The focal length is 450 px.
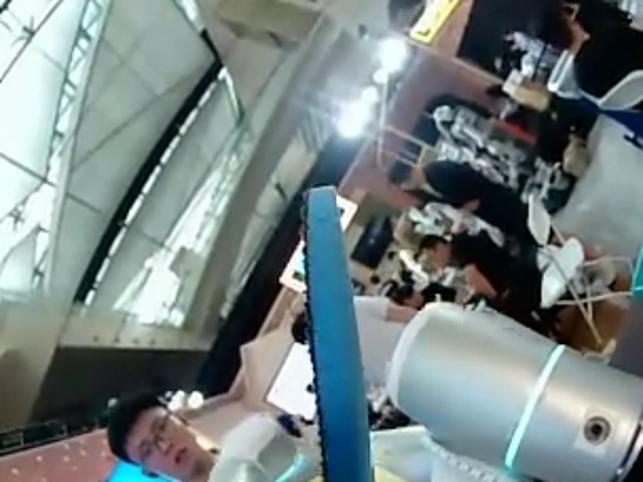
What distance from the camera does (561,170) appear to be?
13.421ft

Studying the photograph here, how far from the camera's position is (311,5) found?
19.039 ft

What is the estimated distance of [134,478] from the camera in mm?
1281

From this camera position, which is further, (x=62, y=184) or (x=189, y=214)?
(x=189, y=214)

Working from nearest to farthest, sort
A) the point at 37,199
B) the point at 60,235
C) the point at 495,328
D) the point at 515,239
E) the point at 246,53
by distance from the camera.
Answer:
the point at 495,328 → the point at 515,239 → the point at 37,199 → the point at 60,235 → the point at 246,53

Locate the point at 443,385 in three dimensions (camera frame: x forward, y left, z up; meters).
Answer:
(0.285, -0.083, -0.098)

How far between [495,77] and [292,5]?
9.840ft

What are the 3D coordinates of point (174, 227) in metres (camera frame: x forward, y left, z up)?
(6.254, 2.136, 0.242)

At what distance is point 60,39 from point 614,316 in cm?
526.7

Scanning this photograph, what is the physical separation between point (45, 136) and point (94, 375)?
10.604 ft

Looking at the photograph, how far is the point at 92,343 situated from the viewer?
5.343 m

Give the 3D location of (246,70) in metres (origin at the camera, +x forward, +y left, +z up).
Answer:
(6.168, 1.120, 2.519)

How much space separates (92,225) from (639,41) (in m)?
5.583

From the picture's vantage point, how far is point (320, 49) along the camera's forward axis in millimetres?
6100

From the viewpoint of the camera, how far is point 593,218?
3177mm

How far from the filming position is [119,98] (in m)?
4.759

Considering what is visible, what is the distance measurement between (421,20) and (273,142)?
9.243 ft

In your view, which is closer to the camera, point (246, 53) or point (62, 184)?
point (62, 184)

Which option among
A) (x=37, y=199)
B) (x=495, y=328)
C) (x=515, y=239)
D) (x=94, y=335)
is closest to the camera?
(x=495, y=328)

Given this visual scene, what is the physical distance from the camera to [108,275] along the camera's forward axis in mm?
5448

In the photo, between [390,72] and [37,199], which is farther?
[390,72]

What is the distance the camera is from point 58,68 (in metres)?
3.809

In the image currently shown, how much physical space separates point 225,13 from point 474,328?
645.0 cm
